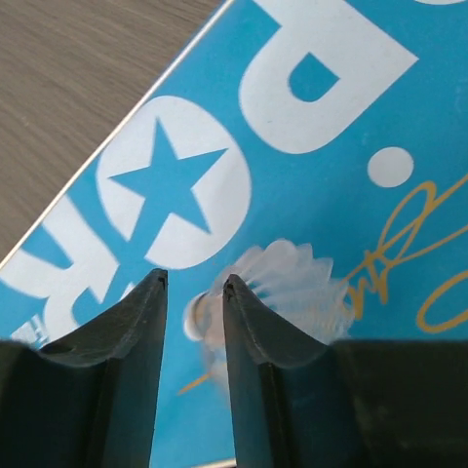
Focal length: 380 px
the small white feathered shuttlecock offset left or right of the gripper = right 4.9 centimetres
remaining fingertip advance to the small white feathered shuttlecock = 2.2 centimetres
